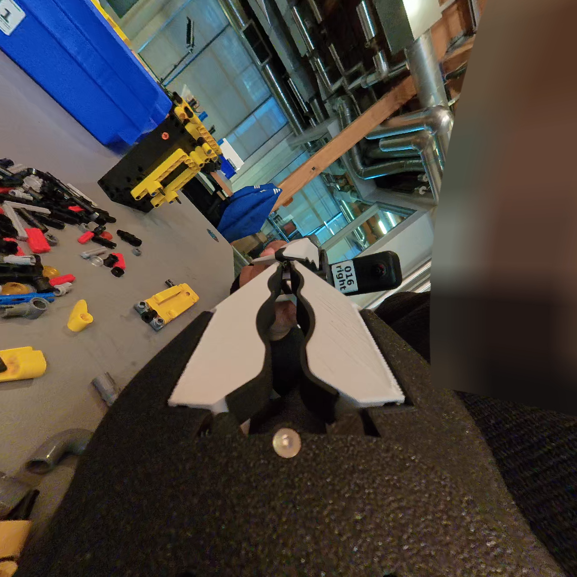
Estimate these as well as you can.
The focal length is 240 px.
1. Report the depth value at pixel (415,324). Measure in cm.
Maybe 29.7 centimetres.
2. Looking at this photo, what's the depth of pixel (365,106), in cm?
335.8 centimetres, roughly.
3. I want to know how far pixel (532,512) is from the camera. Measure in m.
Roughly 0.147 metres from the viewpoint.
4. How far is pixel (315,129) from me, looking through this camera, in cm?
Pixel (315,129) sits about 463.1 centimetres away.
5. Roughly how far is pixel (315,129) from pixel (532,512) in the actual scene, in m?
Straight line: 5.510 metres.
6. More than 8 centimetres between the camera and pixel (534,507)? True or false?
true
